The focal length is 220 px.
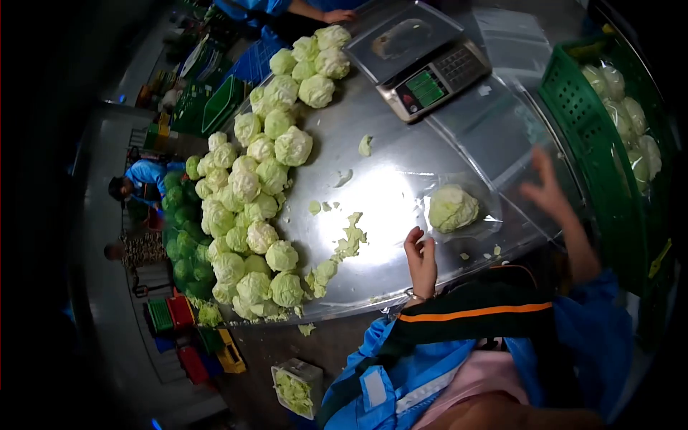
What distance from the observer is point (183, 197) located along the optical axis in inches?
46.89

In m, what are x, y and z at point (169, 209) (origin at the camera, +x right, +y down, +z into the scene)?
(-1.279, 0.007, 1.157)

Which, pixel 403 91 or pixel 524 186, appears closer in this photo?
pixel 524 186

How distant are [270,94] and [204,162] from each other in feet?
2.42

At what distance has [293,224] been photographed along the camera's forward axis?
32.31 inches

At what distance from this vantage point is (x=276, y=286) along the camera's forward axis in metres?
0.69

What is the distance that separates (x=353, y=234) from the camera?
677 mm

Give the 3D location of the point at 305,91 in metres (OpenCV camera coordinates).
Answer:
(-0.160, -0.405, 0.675)

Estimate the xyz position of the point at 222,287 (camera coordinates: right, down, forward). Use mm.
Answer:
(-533, 326, 758)

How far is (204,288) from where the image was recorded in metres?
1.13

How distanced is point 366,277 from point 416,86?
586 mm

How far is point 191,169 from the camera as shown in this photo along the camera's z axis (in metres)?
1.17

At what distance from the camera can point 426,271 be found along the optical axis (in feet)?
1.20

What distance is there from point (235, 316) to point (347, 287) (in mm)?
915

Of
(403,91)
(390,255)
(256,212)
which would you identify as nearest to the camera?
(403,91)

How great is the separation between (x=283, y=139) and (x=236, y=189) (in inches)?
9.32

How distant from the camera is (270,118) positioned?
0.74 meters

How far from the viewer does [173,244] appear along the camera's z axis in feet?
3.32

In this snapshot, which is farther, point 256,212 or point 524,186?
point 256,212

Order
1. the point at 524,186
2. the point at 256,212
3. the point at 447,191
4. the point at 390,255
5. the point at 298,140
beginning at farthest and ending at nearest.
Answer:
the point at 256,212, the point at 298,140, the point at 390,255, the point at 447,191, the point at 524,186

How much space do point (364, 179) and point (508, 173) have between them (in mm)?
427

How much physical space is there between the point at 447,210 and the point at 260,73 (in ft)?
9.81
